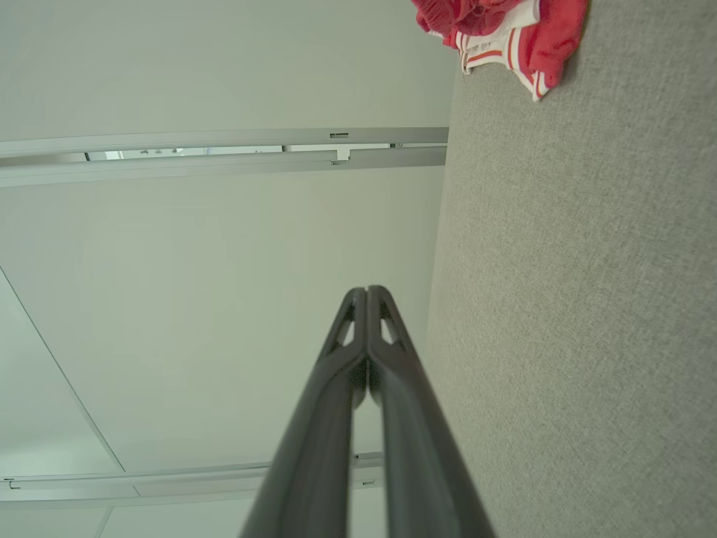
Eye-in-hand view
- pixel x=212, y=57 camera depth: 60.8 centimeters
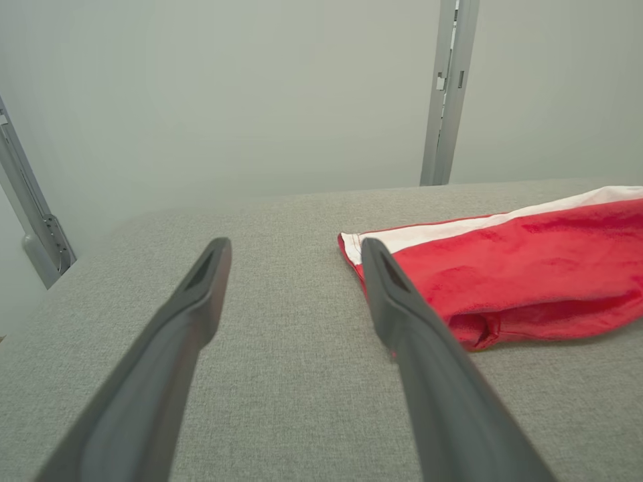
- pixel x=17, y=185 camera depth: 66.2 centimeters
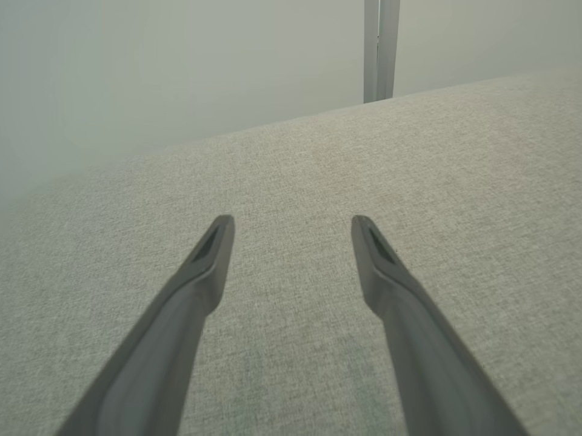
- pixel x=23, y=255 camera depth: 23.3 centimeters
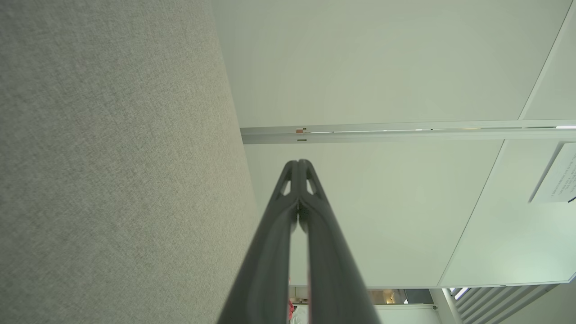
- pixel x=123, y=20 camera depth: 17.4 centimeters
